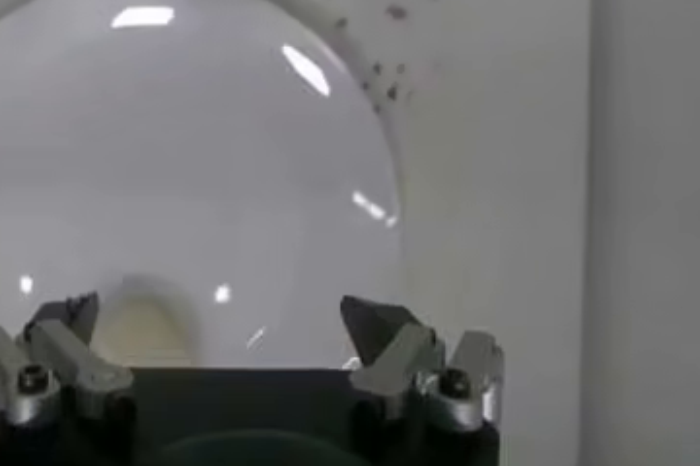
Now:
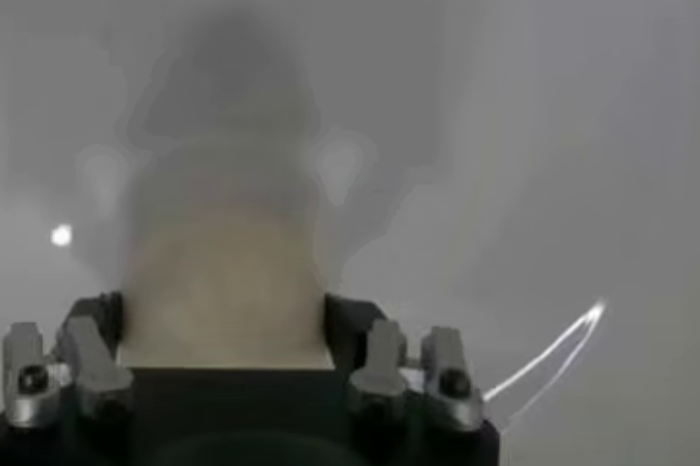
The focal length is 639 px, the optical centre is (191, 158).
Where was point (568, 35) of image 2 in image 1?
[345, 206]
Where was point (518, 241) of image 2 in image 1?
[318, 325]
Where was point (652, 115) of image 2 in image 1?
[394, 252]
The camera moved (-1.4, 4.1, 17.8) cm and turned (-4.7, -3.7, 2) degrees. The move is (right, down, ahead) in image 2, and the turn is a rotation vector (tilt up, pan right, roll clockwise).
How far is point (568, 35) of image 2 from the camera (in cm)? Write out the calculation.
In image 1: (345, 206)
Lens distortion: small
Without the rotation = (345, 206) rotated by (4.7, 3.7, -2) degrees = (390, 148)
Disparity in x = 390 − 568 = -178 px
Pixels from centre = 390 − 191 = 199 px
Depth = (focal length × move right − pixels from centre × move ahead) / disparity = (639 × (-1.4) − 199 × 17.8) / (-178) = (-894.6 − 3542.2) / (-178) = -4436.8 / (-178) = 24.9 cm
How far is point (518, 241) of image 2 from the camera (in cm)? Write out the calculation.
In image 1: (318, 325)
Lens distortion: small
Without the rotation = (318, 325) rotated by (4.7, 3.7, -2) degrees = (364, 267)
Disparity in x = 364 − 518 = -154 px
Pixels from centre = 364 − 191 = 173 px
Depth = (focal length × move right − pixels from centre × move ahead) / disparity = (639 × (-1.4) − 173 × 17.8) / (-154) = (-894.6 − 3079.4) / (-154) = -3974 / (-154) = 25.8 cm
